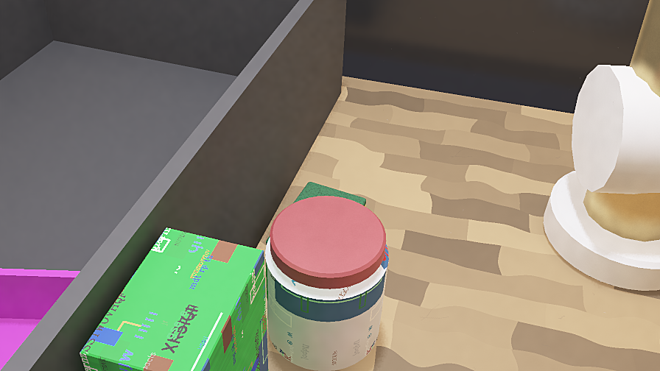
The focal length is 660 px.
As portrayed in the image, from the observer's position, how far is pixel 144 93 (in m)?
0.777

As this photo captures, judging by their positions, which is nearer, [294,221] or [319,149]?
[294,221]

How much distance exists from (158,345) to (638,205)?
41.1 centimetres

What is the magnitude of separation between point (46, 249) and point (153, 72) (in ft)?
1.007

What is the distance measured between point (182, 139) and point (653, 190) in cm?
45.8

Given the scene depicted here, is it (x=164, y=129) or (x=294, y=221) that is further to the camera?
(x=164, y=129)

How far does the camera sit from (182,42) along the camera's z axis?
0.808 meters

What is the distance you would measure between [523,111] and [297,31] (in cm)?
33.6

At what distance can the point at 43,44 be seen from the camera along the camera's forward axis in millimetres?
849

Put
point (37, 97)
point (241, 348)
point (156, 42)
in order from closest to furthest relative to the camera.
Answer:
point (241, 348) < point (37, 97) < point (156, 42)

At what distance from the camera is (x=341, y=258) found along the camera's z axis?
1.452ft

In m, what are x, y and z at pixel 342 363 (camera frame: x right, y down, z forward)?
(0.010, 0.132, 0.490)

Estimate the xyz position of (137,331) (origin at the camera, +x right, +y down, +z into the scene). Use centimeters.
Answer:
(-9.6, 7.3, 33.1)

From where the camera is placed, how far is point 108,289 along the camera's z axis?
1.147 feet

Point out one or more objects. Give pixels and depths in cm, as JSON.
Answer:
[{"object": "jar", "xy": [325, 282], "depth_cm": 43.5}]

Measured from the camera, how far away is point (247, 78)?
0.493 m

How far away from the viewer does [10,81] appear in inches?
30.97

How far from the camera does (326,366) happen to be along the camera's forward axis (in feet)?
1.603
